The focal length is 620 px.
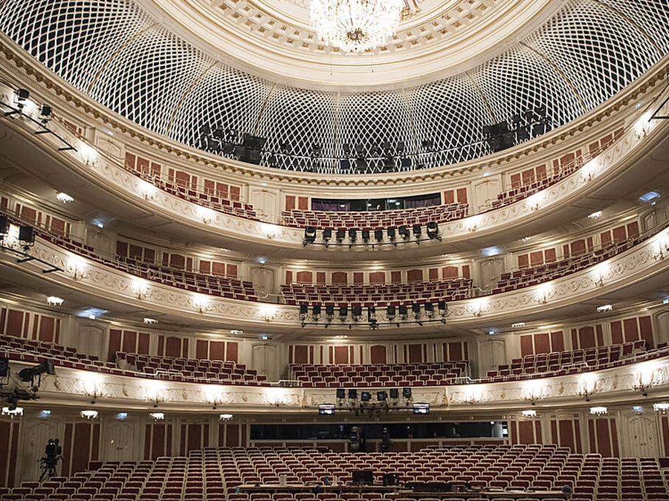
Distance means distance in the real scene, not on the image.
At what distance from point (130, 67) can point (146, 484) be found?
56.1 ft

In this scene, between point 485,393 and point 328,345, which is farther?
point 328,345

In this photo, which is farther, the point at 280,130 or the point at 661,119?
the point at 280,130

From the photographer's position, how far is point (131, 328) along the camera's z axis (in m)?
25.0

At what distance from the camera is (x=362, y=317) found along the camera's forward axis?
2666cm

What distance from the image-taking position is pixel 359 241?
28.5m

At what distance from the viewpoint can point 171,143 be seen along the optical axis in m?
27.2

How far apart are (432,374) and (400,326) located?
258cm

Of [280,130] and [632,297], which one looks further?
[280,130]

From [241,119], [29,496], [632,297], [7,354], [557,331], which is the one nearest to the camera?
[29,496]

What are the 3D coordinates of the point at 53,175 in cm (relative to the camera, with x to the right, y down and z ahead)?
(-869, -233, 1967)

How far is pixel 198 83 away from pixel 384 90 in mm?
8551

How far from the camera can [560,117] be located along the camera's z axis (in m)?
26.3

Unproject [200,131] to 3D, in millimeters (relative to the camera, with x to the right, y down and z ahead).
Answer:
(-6215, -5526, 29186)

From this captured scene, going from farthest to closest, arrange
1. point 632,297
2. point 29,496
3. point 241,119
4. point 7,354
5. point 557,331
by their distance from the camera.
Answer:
1. point 241,119
2. point 557,331
3. point 632,297
4. point 7,354
5. point 29,496

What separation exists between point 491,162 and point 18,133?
64.5ft

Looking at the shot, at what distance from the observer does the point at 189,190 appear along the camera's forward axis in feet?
89.9

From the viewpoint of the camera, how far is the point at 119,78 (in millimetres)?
25249

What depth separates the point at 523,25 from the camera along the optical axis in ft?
78.3

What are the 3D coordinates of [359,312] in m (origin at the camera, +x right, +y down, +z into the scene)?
(1.07, 2.66, 26.45)

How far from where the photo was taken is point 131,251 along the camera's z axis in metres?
26.0

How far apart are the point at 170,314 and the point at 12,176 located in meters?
6.99

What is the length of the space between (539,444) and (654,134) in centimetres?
1274
